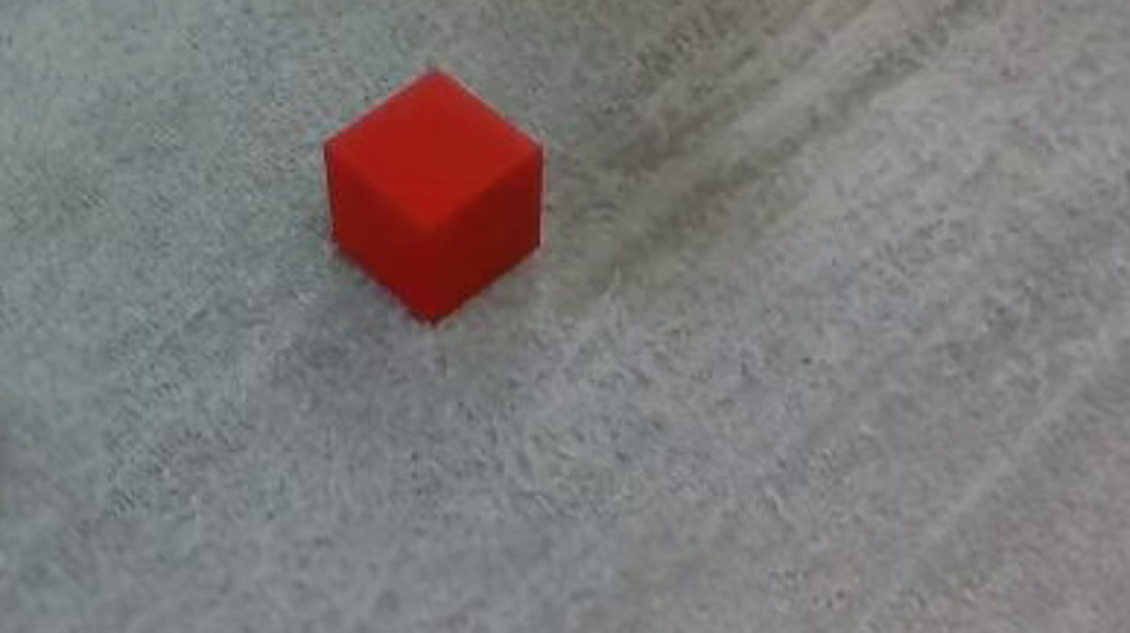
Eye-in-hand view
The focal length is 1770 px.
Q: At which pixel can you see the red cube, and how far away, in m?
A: (436, 193), 0.420 meters
